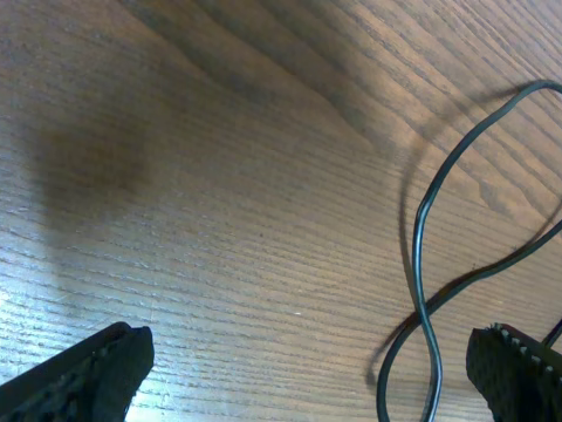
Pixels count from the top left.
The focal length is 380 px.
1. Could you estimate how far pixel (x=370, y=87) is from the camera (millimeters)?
~179 mm.
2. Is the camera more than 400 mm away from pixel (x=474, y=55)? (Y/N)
N.
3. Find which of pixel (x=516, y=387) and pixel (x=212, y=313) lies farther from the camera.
Pixel (x=212, y=313).
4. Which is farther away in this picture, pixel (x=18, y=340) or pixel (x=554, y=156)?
Pixel (x=554, y=156).
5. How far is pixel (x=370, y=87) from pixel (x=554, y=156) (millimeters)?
~157 mm.
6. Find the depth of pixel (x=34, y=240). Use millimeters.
~135 mm.
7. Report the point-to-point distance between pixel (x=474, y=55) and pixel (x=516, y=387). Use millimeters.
~187 mm.
